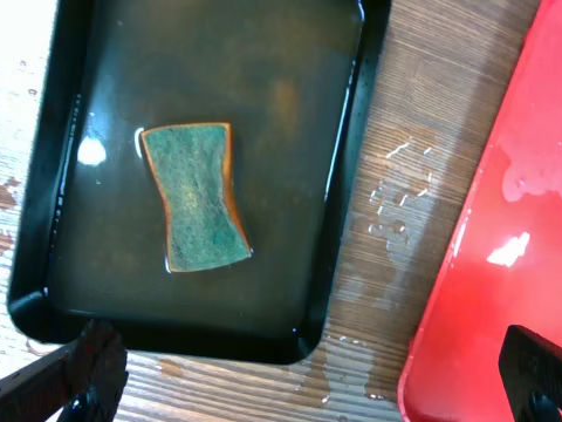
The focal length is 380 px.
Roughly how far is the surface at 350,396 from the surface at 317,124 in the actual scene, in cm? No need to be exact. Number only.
22

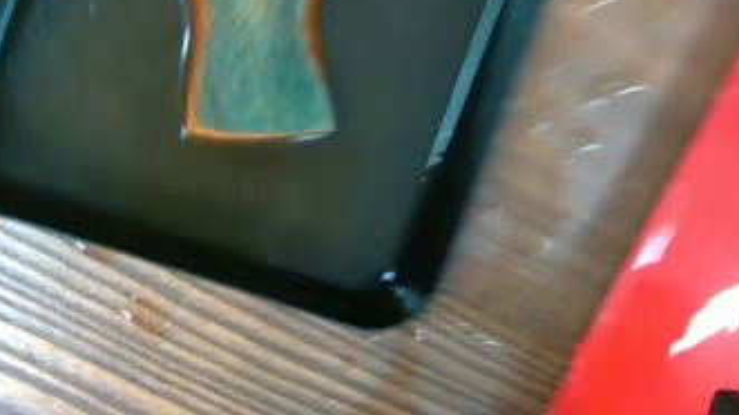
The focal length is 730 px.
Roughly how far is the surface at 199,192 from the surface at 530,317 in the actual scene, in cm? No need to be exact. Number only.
16

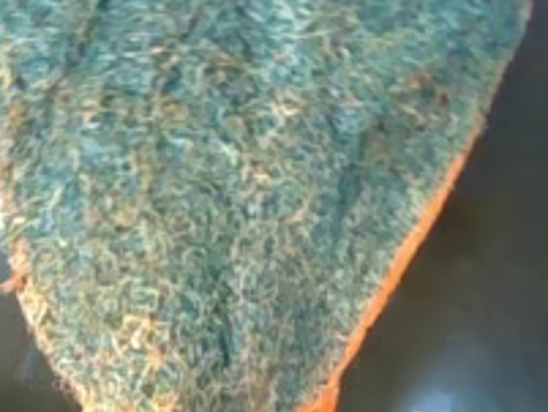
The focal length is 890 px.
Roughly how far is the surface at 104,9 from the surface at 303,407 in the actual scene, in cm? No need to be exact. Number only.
4

